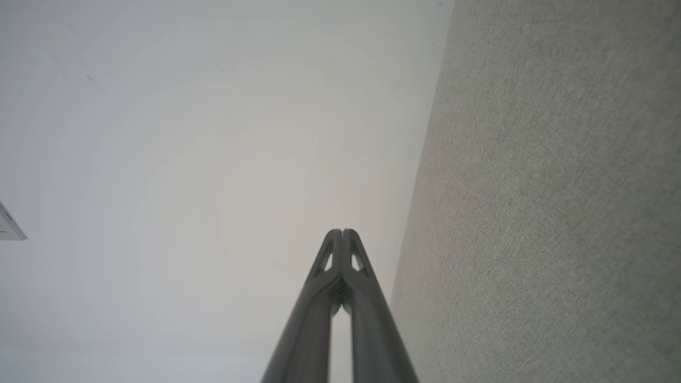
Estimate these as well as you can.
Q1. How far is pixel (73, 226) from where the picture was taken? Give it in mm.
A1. 551

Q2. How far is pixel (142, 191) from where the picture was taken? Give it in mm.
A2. 538

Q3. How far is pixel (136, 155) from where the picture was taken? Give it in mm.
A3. 507

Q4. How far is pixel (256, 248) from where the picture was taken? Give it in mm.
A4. 630

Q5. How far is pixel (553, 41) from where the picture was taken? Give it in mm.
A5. 150

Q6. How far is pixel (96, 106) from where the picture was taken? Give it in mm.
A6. 462

